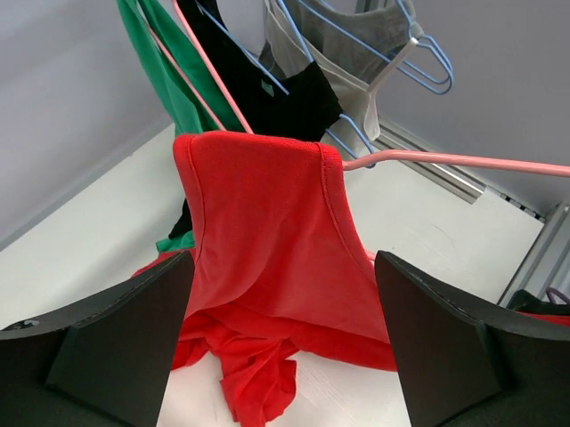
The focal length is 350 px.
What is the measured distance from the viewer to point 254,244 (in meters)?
0.254

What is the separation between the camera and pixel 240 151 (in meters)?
0.188

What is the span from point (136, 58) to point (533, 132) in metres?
0.709

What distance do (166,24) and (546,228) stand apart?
70.3cm

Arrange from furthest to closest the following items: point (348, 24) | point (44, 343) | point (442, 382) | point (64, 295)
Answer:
point (64, 295) > point (348, 24) > point (442, 382) > point (44, 343)

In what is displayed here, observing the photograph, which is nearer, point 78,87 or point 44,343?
point 44,343

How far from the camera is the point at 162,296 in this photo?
0.115 m

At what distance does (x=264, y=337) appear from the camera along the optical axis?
483 mm

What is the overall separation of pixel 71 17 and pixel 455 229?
2.347 ft

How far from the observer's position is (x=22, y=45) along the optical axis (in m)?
0.494

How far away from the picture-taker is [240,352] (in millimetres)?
490

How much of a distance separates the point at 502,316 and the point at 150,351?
0.316ft

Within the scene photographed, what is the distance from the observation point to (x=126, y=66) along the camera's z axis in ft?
2.064

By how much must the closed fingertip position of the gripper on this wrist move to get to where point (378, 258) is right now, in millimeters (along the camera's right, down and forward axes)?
(40, 0, 0)

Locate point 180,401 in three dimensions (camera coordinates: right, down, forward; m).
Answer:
(-0.156, 0.267, 0.506)

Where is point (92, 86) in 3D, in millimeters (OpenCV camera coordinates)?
(-340, -230, 602)

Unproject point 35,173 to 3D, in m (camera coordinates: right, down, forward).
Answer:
(-0.449, -0.080, 0.616)

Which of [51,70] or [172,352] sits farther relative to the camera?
[51,70]

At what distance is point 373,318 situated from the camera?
1.010 ft

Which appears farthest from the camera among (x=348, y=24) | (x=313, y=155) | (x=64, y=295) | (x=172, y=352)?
(x=64, y=295)

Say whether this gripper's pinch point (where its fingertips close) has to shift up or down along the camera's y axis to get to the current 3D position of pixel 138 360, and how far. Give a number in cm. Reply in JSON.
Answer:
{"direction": "down", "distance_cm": 2.3}

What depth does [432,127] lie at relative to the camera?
0.706 m

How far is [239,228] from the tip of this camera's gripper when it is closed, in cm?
9.5

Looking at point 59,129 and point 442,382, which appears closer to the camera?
point 442,382

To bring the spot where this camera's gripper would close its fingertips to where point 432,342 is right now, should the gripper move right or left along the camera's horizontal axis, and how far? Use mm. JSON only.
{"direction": "right", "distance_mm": 40}

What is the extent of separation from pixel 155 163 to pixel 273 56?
0.314 m

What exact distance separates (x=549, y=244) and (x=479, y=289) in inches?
6.54
